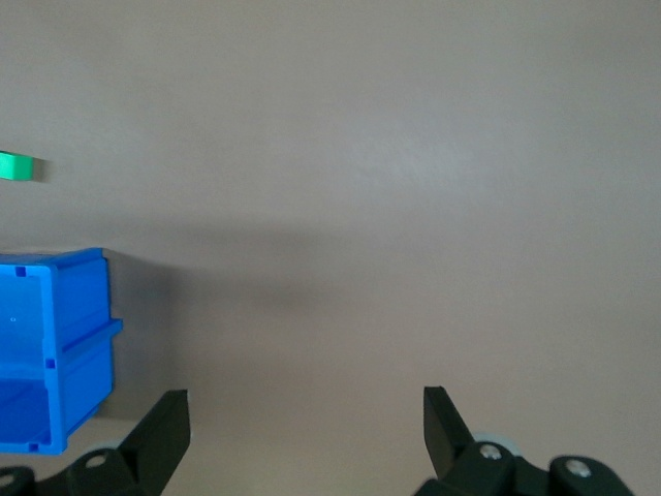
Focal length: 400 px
<question>The surface at (593, 76) to the green cube seen at (19, 165), how far?</question>
<answer>82.8 cm</answer>
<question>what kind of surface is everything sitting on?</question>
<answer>it's a plain, smooth greyish-beige surface.</answer>
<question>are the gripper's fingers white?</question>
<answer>no, they're black</answer>
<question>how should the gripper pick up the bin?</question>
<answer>grip it gently by the rim</answer>
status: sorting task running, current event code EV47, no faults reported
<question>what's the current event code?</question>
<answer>the current event code is EV47.</answer>
<question>I want to know how far the surface at (165, 308) is from the camera.</question>
<answer>63.4 cm</answer>
